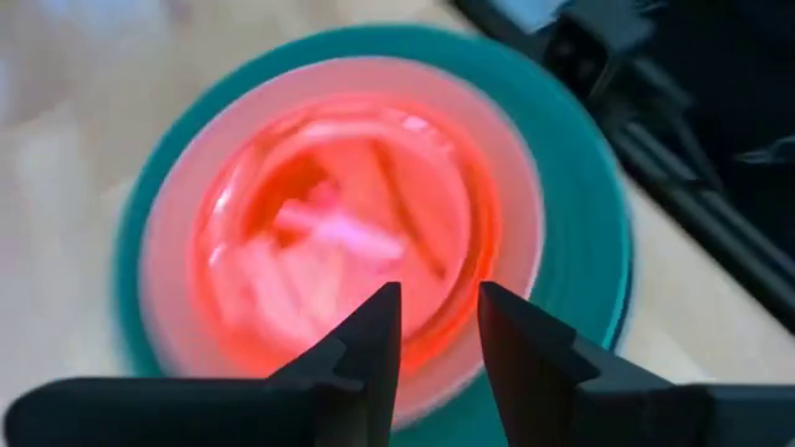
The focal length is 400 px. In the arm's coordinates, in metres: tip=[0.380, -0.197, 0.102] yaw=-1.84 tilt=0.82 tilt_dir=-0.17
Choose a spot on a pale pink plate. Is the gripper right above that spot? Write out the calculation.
Pale pink plate: pixel (521, 205)
Where the gripper would land: (442, 342)
Error right in the image ≈ 0.038 m
Error up in the image ≈ 0.058 m
Image right, in the arm's axes = (cos(yaw), sin(yaw)) = (cos(-1.84), sin(-1.84)) = (-0.266, -0.964)
Image up, in the arm's axes = (-sin(yaw), cos(yaw)) = (0.964, -0.266)
Move = error right · image right + error up · image up = 0.038 · (-0.266, -0.964) + 0.058 · (0.964, -0.266) = (0.046, -0.052) m
Goal = tip + move = (0.380, -0.197) + (0.046, -0.052) = (0.426, -0.249) m
Distance to move = √(0.046² + (-0.052)²) = 0.069 m
Lined up (within 0.02 m)? 0.069 ≥ 0.02, so no
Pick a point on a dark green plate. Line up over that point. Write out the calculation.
Dark green plate: pixel (584, 186)
Where the gripper would land: (442, 342)
Error right in the image ≈ 0.069 m
Error up in the image ≈ 0.069 m
Image right, in the arm's axes = (cos(yaw), sin(yaw)) = (cos(-1.84), sin(-1.84)) = (-0.266, -0.964)
Image up, in the arm's axes = (-sin(yaw), cos(yaw)) = (0.964, -0.266)
Move = error right · image right + error up · image up = 0.069 · (-0.266, -0.964) + 0.069 · (0.964, -0.266) = (0.048, -0.085) m
Goal = tip + move = (0.380, -0.197) + (0.048, -0.085) = (0.428, -0.282) m
Distance to move = √(0.048² + (-0.085)²) = 0.098 m
Lined up before moving (within 0.02 m)? 0.098 ≥ 0.02, so no
